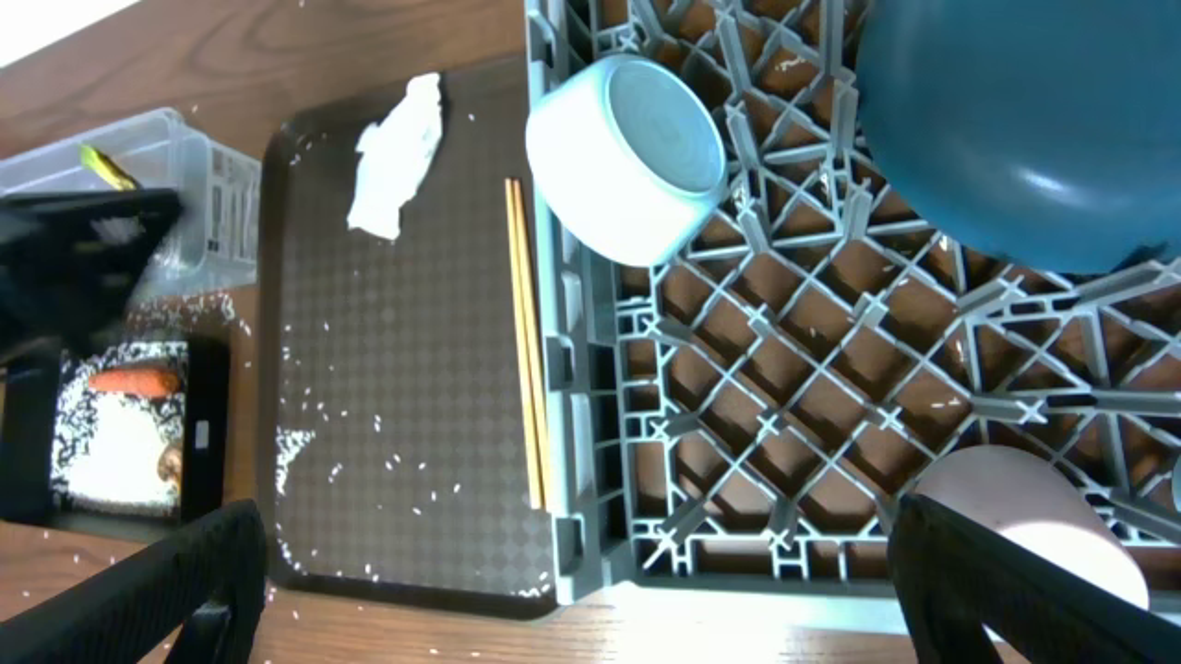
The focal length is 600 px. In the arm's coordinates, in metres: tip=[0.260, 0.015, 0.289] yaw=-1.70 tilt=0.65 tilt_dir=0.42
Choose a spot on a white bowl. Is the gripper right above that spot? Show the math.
White bowl: pixel (624, 154)
Spot straight below the gripper: (760, 441)
Error right in the image ≈ -0.050 m
Error up in the image ≈ 0.143 m
Image right, in the arm's axes = (cos(yaw), sin(yaw)) = (cos(-1.70), sin(-1.70)) = (-0.129, -0.992)
Image up, in the arm's axes = (-sin(yaw), cos(yaw)) = (0.992, -0.129)
Move = error right × image right + error up × image up = -0.050 × (-0.129, -0.992) + 0.143 × (0.992, -0.129) = (0.148, 0.031) m
Target = tip + move = (0.260, 0.015) + (0.148, 0.031) = (0.408, 0.046) m
Distance to move = √(0.148² + 0.031²) = 0.151 m
Lined up (within 0.02 m)? 0.151 ≥ 0.02, so no
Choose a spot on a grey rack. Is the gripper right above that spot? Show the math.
Grey rack: pixel (814, 211)
Spot straight below the gripper: (760, 441)
Error right in the image ≈ 0.034 m
Error up in the image ≈ 0.139 m
Image right, in the arm's axes = (cos(yaw), sin(yaw)) = (cos(-1.70), sin(-1.70)) = (-0.129, -0.992)
Image up, in the arm's axes = (-sin(yaw), cos(yaw)) = (0.992, -0.129)
Move = error right × image right + error up × image up = 0.034 × (-0.129, -0.992) + 0.139 × (0.992, -0.129) = (0.134, -0.052) m
Target = tip + move = (0.260, 0.015) + (0.134, -0.052) = (0.394, -0.037) m
Distance to move = √(0.134² + (-0.052)²) = 0.144 m
Lined up (within 0.02 m)? 0.144 ≥ 0.02, so no
